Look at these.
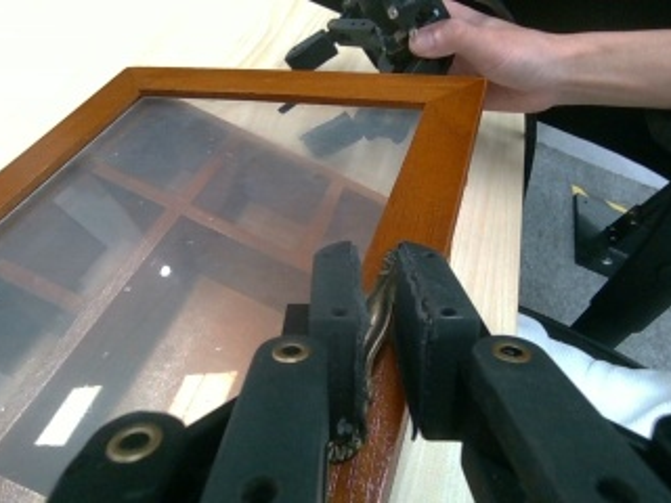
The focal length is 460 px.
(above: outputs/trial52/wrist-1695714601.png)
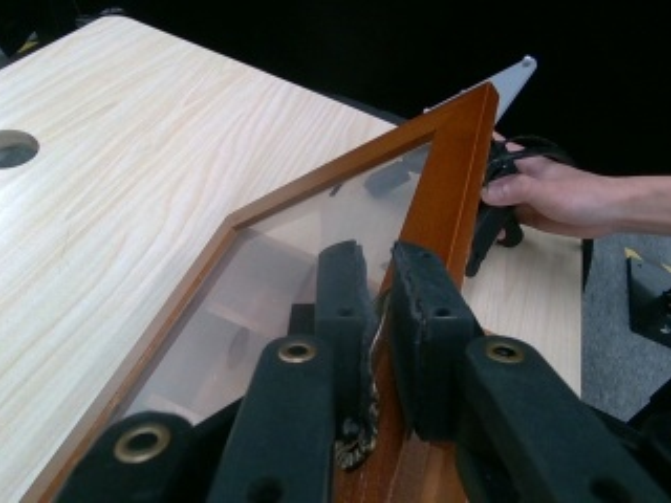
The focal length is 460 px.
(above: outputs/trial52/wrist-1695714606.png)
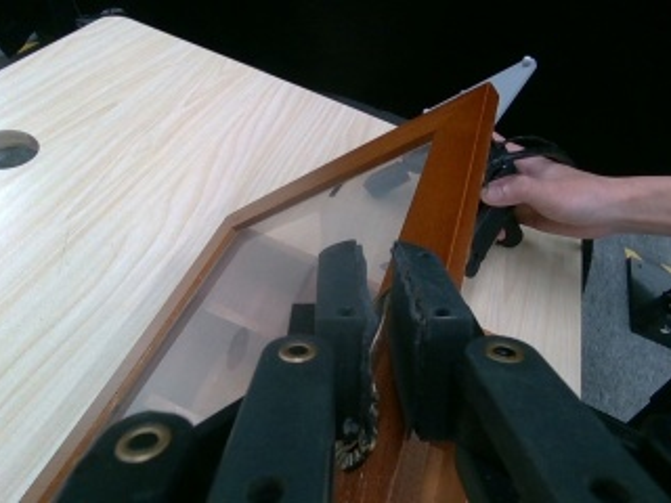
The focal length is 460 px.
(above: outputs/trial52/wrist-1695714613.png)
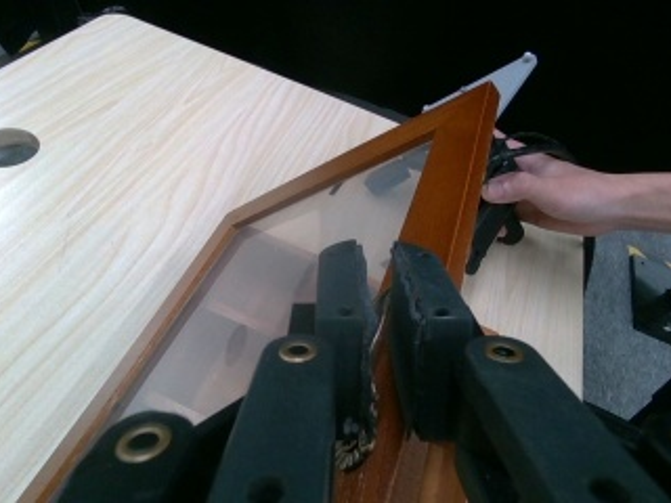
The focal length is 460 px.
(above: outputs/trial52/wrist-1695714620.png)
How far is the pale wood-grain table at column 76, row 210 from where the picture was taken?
36.2 centimeters
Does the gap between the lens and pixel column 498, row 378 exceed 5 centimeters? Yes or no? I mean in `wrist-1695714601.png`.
Yes
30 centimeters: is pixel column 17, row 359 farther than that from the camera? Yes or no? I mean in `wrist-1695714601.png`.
No
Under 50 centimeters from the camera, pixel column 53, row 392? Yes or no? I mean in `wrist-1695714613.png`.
Yes
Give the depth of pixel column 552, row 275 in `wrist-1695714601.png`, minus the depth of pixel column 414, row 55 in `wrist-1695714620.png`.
77.2 centimeters
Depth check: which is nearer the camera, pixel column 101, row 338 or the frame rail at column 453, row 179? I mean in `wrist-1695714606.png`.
The frame rail at column 453, row 179
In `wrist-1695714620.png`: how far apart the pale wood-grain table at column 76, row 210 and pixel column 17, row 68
20.8 centimeters
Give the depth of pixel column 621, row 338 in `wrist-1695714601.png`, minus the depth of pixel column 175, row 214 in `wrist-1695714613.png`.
15.4 centimeters
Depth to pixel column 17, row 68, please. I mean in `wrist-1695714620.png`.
45.1 centimeters
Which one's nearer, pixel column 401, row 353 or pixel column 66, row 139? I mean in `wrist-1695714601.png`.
Pixel column 401, row 353
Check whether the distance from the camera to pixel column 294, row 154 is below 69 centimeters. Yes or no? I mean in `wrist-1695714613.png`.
Yes
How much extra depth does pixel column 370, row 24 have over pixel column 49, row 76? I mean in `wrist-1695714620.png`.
18.4 centimeters
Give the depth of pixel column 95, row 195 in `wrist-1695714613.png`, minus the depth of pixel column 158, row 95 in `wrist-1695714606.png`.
-9.7 centimeters
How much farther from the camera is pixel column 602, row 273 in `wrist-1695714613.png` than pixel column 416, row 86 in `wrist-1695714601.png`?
134.3 centimeters
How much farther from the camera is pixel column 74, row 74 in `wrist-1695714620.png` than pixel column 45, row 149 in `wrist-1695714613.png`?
6.9 centimeters
